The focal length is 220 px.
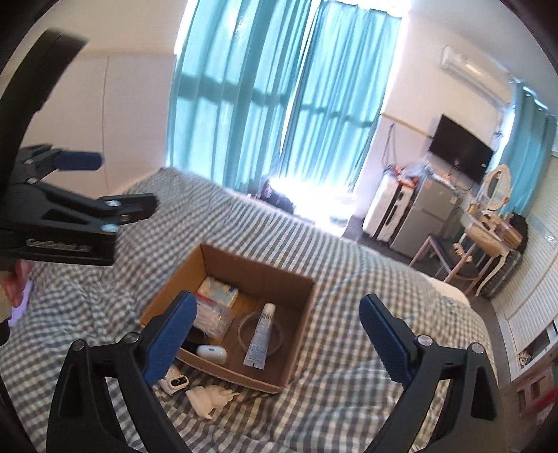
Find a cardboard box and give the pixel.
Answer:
(300, 307)

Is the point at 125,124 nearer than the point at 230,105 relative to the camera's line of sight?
Yes

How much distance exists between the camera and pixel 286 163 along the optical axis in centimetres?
239.8

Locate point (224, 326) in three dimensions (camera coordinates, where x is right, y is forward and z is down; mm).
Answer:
(-96, 343, 161)

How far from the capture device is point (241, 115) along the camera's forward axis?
4.431ft

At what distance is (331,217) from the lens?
1767mm

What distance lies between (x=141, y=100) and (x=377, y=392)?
42.63 inches

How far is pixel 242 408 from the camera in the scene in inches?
9.82

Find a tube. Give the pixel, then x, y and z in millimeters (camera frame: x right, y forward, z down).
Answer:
(261, 335), at (-29, 322, 163)

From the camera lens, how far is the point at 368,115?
6.076ft

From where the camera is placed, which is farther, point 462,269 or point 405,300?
point 462,269

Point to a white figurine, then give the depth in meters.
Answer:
(209, 399), 0.230 meters

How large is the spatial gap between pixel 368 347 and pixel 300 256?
10.55 inches

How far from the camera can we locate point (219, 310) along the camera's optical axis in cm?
32.9

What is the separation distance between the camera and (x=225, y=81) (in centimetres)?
103.2

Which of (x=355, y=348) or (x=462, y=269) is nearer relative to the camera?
(x=355, y=348)

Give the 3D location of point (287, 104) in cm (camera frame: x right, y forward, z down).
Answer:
(8.9, 195.6, -136.2)

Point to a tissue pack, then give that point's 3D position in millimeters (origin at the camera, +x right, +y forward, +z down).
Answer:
[218, 289], at (-118, 398, 108)

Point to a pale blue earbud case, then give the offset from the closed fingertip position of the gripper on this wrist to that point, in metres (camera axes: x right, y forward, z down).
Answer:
(212, 354), offset (-0.102, 0.148, 0.144)

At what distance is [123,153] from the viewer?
64.7 centimetres

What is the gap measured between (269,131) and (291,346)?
1.802 metres

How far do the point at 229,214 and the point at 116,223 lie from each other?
0.542m
